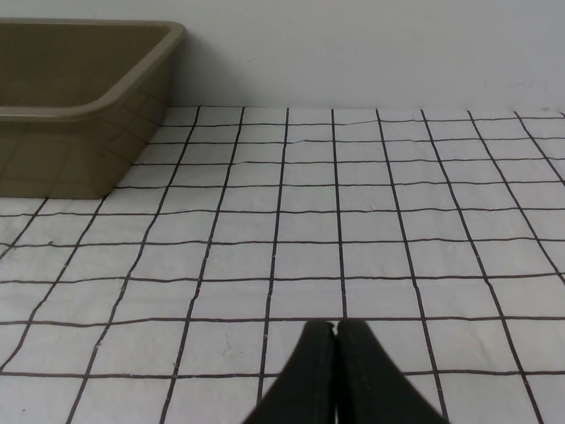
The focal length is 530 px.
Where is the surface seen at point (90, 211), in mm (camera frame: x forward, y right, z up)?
(441, -153, 0)

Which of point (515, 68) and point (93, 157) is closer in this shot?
point (93, 157)

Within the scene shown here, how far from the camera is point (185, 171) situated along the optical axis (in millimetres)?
488

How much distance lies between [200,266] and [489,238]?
211 mm

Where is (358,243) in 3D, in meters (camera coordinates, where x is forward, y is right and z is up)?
(0.390, 0.056, -0.023)

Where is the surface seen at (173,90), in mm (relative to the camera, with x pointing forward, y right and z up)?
(596, -118, 133)

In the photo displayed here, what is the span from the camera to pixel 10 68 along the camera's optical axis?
1.915 feet

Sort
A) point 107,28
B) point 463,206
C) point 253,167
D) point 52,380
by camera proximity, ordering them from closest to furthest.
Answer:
point 52,380, point 463,206, point 253,167, point 107,28

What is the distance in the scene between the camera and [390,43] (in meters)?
0.537

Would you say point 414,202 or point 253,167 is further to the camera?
point 253,167

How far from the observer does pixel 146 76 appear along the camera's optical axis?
1.456ft

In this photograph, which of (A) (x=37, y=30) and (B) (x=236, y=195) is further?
(A) (x=37, y=30)

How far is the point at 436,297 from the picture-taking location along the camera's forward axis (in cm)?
33.9

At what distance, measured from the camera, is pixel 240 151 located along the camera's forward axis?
0.516 meters

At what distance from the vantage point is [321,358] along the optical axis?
0.310 ft

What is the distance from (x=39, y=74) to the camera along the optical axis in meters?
0.583

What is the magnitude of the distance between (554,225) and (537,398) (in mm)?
167

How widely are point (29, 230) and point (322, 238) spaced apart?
22.4 cm

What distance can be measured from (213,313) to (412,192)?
201 mm

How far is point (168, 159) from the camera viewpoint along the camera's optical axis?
19.95 inches

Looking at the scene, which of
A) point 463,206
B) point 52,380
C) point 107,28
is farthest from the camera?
point 107,28

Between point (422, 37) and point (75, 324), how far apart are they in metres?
0.408

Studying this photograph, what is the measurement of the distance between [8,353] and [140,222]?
137 millimetres
